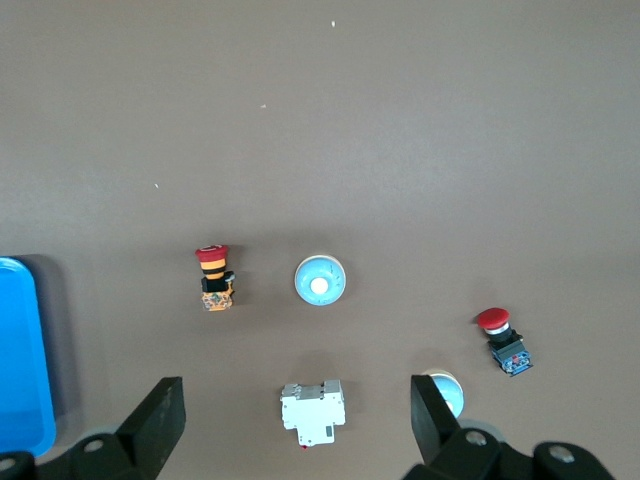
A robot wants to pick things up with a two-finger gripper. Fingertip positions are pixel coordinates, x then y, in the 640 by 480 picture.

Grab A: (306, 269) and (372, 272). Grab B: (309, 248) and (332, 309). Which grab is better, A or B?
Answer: B

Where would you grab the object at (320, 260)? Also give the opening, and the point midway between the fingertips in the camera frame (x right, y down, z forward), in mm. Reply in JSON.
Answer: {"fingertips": [[287, 273], [352, 283]], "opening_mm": 82, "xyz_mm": [-3, 46, 483]}

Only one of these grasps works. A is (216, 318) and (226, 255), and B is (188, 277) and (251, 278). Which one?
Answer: B

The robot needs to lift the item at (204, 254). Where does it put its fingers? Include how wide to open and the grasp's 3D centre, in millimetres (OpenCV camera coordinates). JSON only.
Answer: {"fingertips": [[196, 279], [242, 274]], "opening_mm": 59, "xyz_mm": [-129, 45, 488]}

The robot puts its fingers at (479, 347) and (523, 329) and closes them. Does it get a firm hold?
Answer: Yes

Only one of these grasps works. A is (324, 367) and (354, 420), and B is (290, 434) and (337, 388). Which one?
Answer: A

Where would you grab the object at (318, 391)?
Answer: [[279, 408], [348, 414]]

